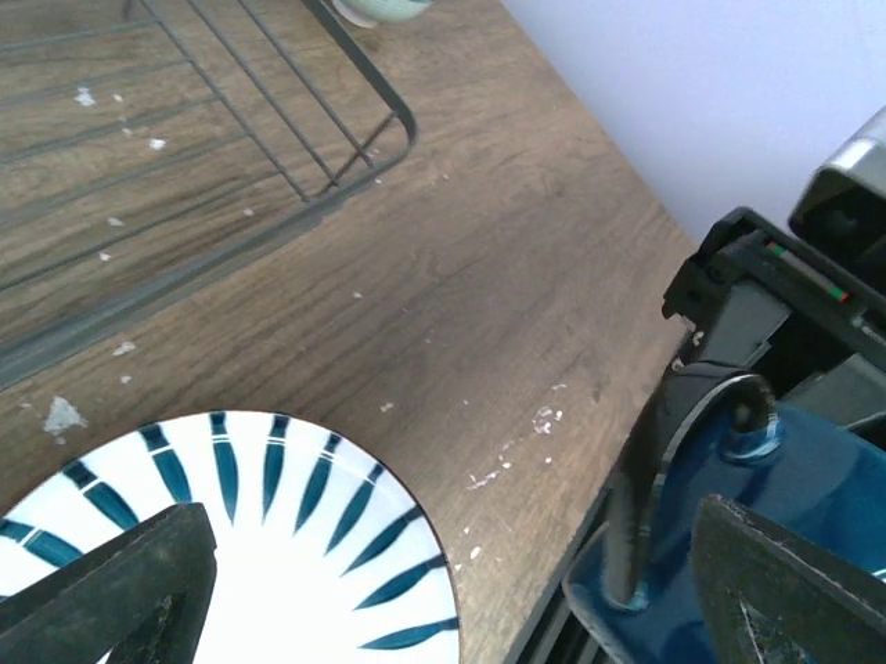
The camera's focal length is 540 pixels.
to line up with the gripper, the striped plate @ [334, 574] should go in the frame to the right.
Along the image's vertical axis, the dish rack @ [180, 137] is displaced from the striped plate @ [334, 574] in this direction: up.
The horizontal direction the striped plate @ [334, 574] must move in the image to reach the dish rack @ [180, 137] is left.
